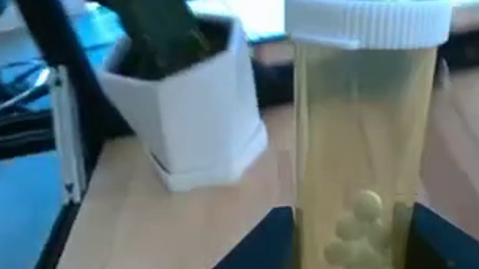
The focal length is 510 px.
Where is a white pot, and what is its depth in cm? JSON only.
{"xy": [191, 114], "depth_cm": 46.1}
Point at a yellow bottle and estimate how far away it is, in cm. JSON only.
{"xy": [366, 27], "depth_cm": 7.8}
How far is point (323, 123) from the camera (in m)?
0.088
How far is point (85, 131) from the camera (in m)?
0.614
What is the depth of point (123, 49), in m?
0.477
